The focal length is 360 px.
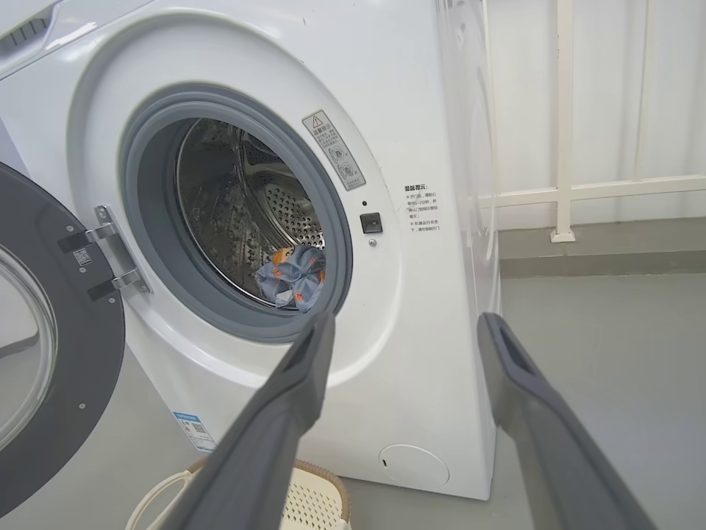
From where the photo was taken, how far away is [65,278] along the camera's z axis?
0.479 meters

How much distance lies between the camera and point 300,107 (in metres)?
0.342

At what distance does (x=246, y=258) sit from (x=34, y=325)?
295mm

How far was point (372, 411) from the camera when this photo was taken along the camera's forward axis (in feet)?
1.546

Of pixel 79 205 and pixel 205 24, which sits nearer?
pixel 205 24

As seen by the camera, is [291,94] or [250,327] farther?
[250,327]

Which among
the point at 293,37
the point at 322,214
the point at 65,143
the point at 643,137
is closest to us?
the point at 293,37

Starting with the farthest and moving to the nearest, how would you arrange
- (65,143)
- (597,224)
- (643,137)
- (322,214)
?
1. (597,224)
2. (643,137)
3. (65,143)
4. (322,214)

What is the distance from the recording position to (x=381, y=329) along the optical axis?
1.364 feet

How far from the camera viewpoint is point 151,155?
0.467m

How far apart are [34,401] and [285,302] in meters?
0.315

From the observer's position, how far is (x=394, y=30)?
26.8 centimetres

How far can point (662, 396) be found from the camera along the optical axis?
1.819 ft

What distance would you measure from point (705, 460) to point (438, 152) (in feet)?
1.938

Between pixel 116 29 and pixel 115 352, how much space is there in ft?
1.314

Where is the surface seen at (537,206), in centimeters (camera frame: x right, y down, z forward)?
(53.9, -17.2, 100.4)

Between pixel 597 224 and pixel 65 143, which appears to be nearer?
pixel 65 143

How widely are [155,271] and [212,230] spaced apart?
0.410 feet

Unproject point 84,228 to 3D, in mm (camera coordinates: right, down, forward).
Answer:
(-354, -48, 508)

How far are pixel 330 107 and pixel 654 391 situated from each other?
0.700m

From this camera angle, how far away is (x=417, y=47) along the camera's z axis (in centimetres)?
26.6

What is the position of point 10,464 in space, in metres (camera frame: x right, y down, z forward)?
(-0.383, 0.223, 0.422)

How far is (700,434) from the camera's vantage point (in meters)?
0.478
